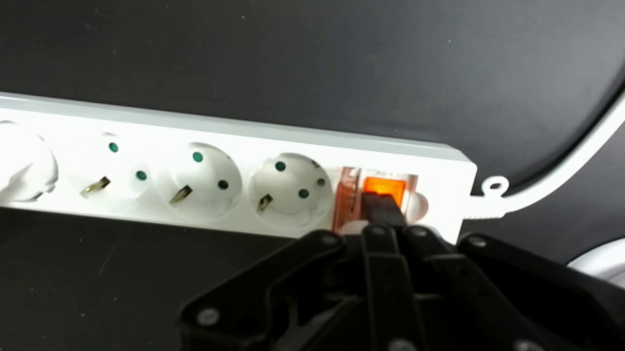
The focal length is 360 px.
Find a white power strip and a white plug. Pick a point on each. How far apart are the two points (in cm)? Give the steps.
White power strip: at (159, 151), depth: about 17.4 cm
White plug: at (29, 172), depth: about 17.8 cm
Offset in the image plane: about 6.6 cm
Depth offset = 17.8 - 17.4 = 0.4 cm
Straight-line distance = sqrt(offset in the image plane^2 + depth offset^2) = sqrt(6.6^2 + 0.4^2) = 6.6 cm
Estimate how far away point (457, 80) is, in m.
0.19
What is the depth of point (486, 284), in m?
0.09
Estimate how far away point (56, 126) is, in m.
0.17
